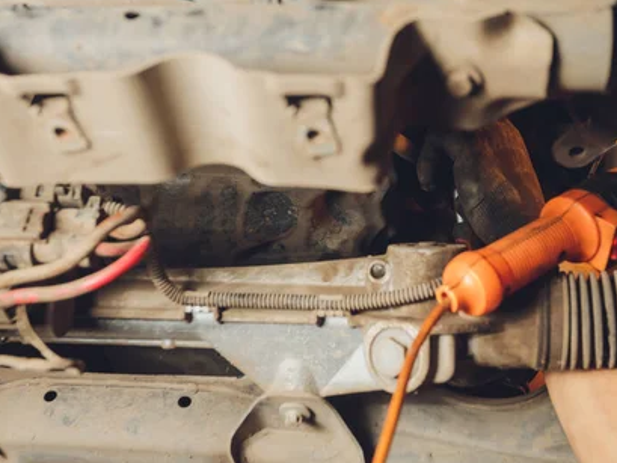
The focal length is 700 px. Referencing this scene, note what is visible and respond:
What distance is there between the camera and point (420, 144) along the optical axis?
989mm

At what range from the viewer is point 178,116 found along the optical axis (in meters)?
0.59

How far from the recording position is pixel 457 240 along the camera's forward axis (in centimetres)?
99

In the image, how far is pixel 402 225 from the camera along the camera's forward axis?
40.0 inches

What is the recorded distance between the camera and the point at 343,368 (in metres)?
0.79

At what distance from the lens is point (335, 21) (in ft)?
1.91

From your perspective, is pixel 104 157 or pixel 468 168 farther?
pixel 468 168

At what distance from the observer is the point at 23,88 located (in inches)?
22.3

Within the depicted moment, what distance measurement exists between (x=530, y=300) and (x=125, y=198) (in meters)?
0.55

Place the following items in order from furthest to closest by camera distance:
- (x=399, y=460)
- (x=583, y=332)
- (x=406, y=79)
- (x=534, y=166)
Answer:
(x=534, y=166)
(x=399, y=460)
(x=583, y=332)
(x=406, y=79)

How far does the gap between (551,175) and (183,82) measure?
2.49ft

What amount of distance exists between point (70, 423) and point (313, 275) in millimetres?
374

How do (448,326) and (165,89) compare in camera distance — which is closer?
(165,89)

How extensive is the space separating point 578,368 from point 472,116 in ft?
1.00

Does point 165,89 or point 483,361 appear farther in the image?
point 483,361

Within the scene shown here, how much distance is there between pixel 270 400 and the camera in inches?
32.2

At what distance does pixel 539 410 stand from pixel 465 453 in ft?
0.35

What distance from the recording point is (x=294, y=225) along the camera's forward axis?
3.07 ft

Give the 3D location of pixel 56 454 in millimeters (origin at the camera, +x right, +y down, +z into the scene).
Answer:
(-327, 291, 937)

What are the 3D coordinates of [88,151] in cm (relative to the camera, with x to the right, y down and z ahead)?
(-19, -7, 62)

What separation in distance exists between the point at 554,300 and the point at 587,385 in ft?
0.33

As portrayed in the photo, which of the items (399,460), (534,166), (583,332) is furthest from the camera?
(534,166)

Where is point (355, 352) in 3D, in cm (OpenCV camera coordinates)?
(5, 14, 78)
